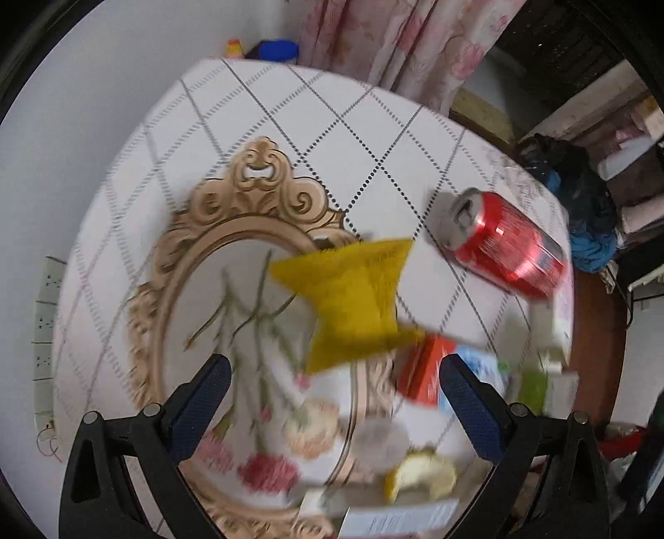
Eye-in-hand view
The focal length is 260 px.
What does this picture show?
It shows a gripper's view of a patterned tabletop with a yellow packet, a red can and a few other small items on it.

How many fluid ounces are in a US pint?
16 fluid ounces

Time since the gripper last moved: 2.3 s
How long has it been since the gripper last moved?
2.3 seconds

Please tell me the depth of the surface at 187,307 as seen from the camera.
about 12.9 centimetres

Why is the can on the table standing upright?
It isn't; it's lying on its side.

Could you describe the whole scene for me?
A gripper with two dark jaws reaches over a table covered with a diamond-patterned cloth that has an ornate oval frame and flowers printed on it. On the table are a yellow packet, a red can lying on its side, a lemon piece and some small boxes. A pink floral curtain, a white wall with a power strip and some clutter surround the table.

